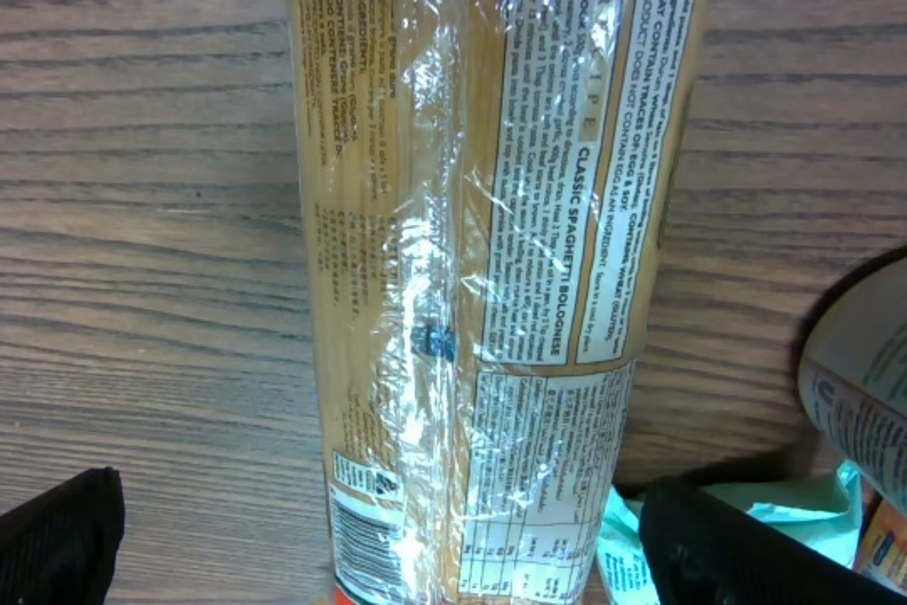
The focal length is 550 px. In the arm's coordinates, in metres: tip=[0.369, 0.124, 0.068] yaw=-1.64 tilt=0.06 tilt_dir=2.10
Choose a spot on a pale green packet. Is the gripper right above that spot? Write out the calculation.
Pale green packet: at (808, 506)
Going straight down, the gripper lands at: (396, 307)
Error right in the image ≈ 0.128 m
Error up in the image ≈ -0.056 m
Image right, in the arm's axes = (cos(yaw), sin(yaw)) = (cos(-1.64), sin(-1.64)) = (-0.069, -0.998)
Image up, in the arm's axes = (-sin(yaw), cos(yaw)) = (0.998, -0.069)
Move = error right × image right + error up × image up = 0.128 × (-0.069, -0.998) + (-0.056) × (0.998, -0.069) = (-0.065, -0.124) m
New position = tip + move = (0.369, 0.124) + (-0.065, -0.124) = (0.304, 0.000) m
Distance to move = √((-0.065)² + (-0.124)²) = 0.140 m
Lined up (within 0.02 m)? 0.140 ≥ 0.02, so no
